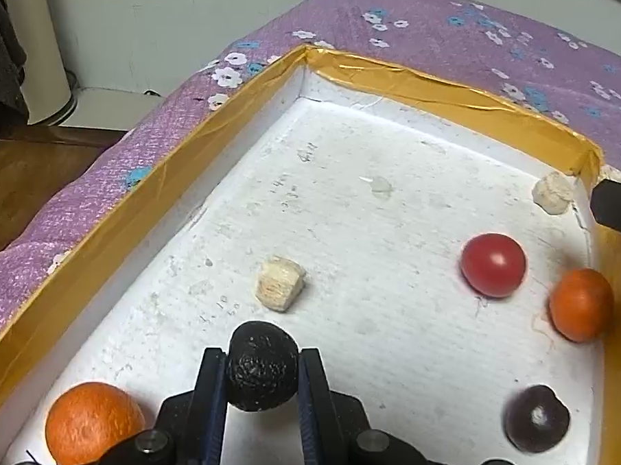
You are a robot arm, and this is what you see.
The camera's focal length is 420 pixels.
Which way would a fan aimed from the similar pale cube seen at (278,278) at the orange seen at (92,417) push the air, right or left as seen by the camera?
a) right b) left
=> b
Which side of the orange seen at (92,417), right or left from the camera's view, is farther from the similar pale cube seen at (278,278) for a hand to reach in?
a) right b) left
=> b
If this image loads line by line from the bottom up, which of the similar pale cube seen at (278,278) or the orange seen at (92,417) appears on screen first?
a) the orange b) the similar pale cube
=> a
